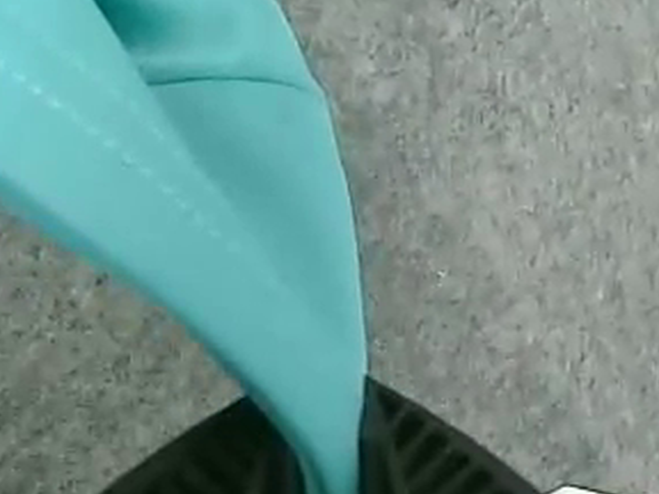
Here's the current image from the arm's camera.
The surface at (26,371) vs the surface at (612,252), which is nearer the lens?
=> The surface at (26,371).
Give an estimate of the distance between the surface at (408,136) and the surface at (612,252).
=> ~0.111 m.
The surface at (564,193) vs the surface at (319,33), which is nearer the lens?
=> The surface at (319,33).
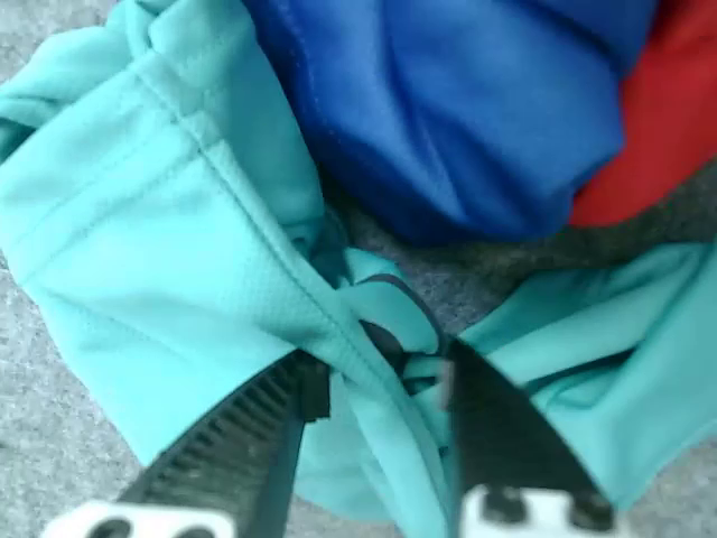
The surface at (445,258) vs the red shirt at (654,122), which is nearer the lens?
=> The red shirt at (654,122).
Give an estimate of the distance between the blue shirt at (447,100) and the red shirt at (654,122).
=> ~0.045 m.
